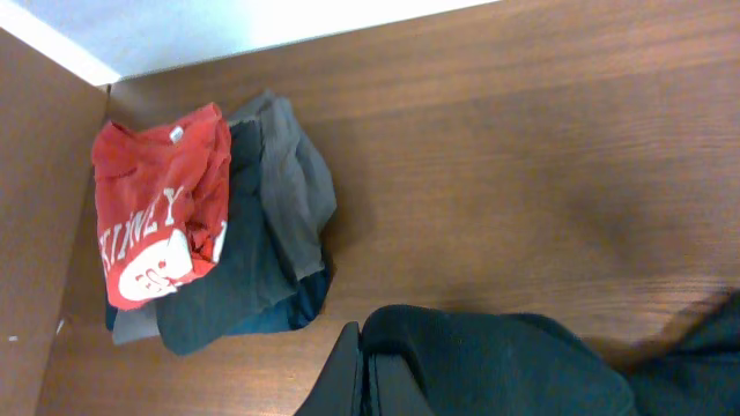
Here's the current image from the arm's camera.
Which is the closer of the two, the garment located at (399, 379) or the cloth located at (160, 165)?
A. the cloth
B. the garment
B. the garment
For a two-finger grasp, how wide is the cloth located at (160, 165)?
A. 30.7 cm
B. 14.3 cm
B. 14.3 cm
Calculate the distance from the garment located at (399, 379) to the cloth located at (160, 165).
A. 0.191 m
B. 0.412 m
B. 0.412 m
